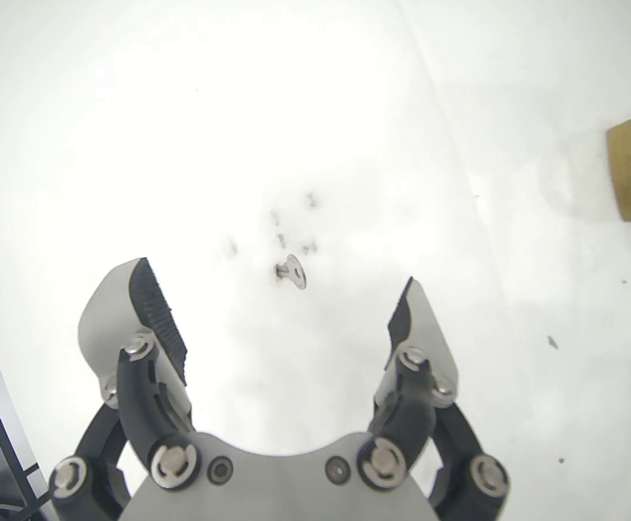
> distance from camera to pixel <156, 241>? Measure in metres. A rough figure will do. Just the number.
0.19
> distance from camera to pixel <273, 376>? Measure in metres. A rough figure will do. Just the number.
0.18
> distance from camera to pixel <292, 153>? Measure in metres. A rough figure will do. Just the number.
0.16
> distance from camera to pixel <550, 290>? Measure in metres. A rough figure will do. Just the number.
0.15
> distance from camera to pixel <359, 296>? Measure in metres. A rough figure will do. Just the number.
0.16
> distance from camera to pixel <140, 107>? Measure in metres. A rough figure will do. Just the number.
0.18
